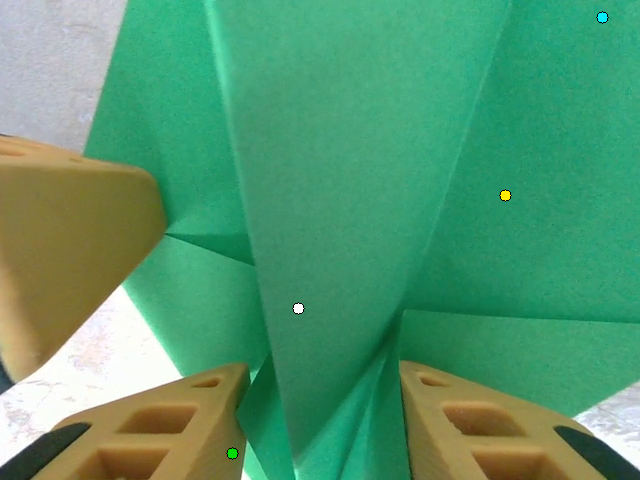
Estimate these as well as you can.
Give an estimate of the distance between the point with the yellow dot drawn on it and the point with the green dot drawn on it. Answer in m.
0.076 metres.
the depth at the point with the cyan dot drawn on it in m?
0.067 metres.
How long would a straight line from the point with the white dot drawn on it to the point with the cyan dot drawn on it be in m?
0.071 metres.
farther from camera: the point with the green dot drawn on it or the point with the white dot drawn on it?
The point with the green dot drawn on it.
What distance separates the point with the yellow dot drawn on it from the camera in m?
0.080 metres.
